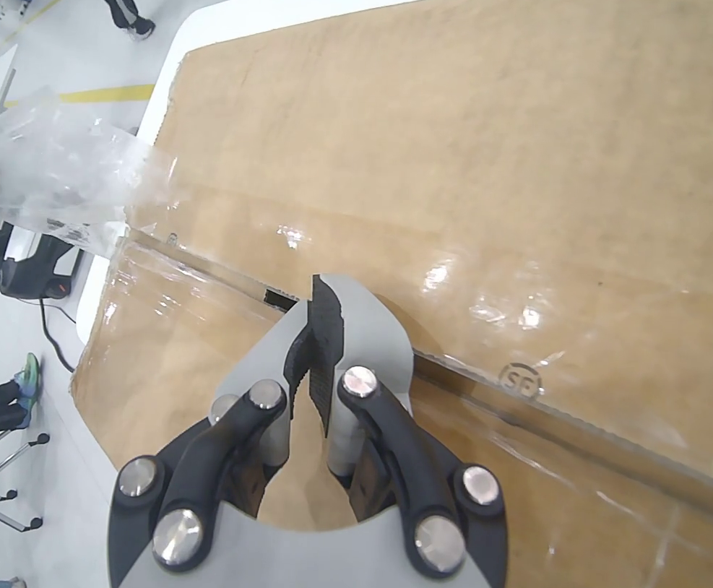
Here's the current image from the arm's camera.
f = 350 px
the surface at (232, 115) range from camera	167 mm
depth reading for the surface at (240, 134)	161 mm
the surface at (182, 581) or the surface at (368, 234) nearer camera	the surface at (182, 581)
the surface at (56, 24) depth	2758 mm
